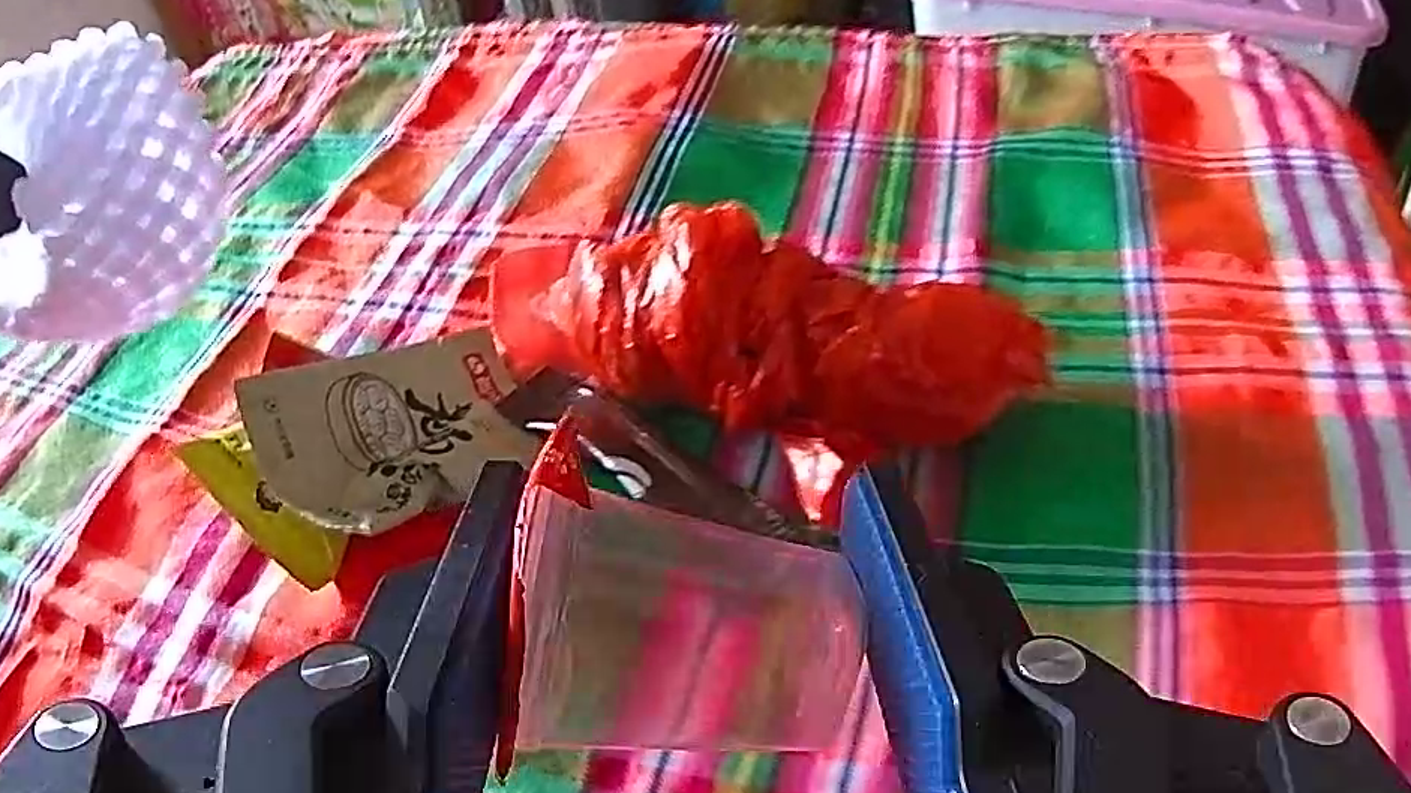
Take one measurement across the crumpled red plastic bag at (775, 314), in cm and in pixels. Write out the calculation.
Real size ≈ 4.6 cm
Opposite edges: (740, 433), (797, 243)
Size in the image = √((797 − 740)² + (433 − 243)²) = 198 px
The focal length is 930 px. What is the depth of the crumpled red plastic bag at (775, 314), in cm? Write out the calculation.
Distance from the camera = focal length × real size / size in the image = 930 × 4.6 / 198 = 21.6 cm
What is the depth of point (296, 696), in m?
0.07
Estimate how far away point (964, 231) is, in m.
0.28
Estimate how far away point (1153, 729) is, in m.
0.06
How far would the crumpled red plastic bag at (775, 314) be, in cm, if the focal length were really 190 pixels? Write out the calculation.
Distance from the camera = focal length × real size / size in the image = 190 × 4.6 / 198 = 4.4 cm
